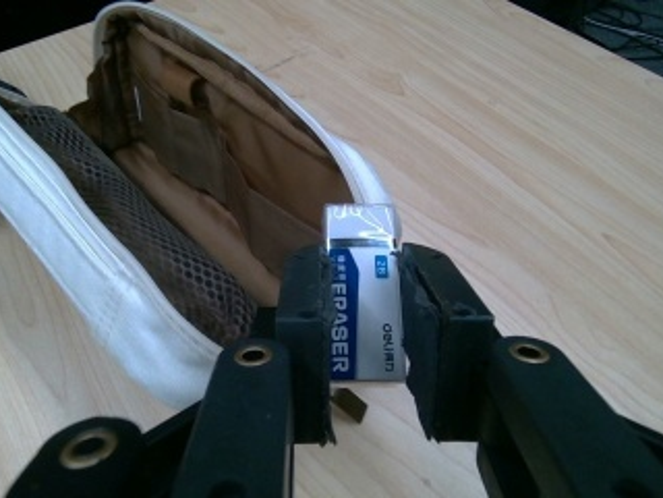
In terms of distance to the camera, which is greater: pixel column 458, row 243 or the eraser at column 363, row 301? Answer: pixel column 458, row 243
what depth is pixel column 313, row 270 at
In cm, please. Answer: 9.1
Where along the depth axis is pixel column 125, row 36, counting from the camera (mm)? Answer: 245
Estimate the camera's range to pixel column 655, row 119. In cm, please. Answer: 34.7
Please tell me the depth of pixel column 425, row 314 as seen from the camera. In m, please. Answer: 0.082
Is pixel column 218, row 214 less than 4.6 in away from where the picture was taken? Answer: No
